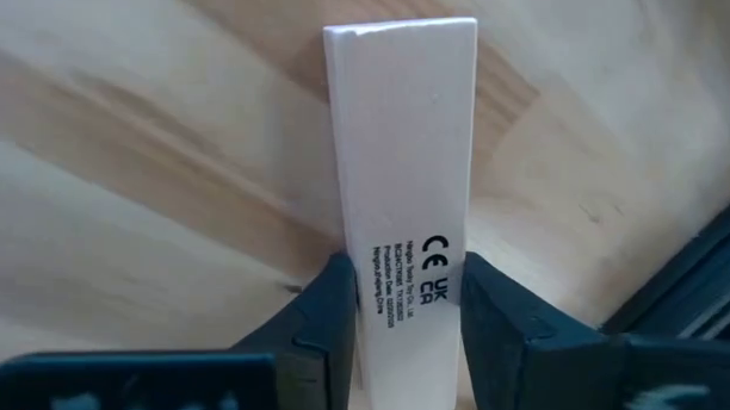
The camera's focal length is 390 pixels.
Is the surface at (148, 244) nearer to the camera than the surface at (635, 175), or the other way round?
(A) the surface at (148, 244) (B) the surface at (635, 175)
A
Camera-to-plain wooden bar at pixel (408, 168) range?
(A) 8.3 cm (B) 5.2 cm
A
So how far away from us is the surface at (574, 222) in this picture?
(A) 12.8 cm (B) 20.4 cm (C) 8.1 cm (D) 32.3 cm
A
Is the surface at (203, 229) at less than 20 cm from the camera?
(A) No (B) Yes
B
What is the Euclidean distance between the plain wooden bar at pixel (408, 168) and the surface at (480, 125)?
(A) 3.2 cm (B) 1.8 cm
A
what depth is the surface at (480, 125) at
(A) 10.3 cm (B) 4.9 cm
A
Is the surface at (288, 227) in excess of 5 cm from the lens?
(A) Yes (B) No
A
